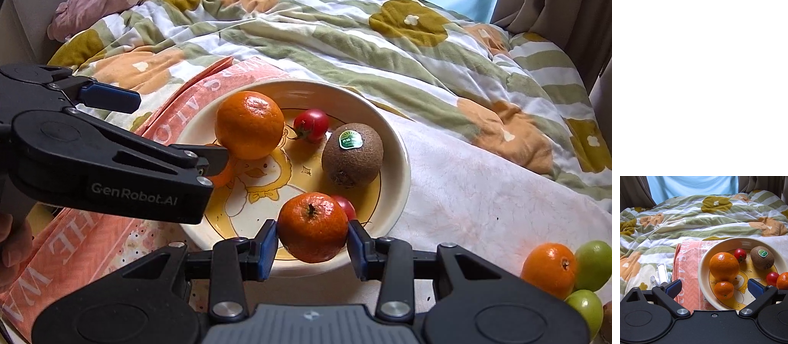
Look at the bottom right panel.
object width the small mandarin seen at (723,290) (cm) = 3.6
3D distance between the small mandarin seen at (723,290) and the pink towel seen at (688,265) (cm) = 12.6
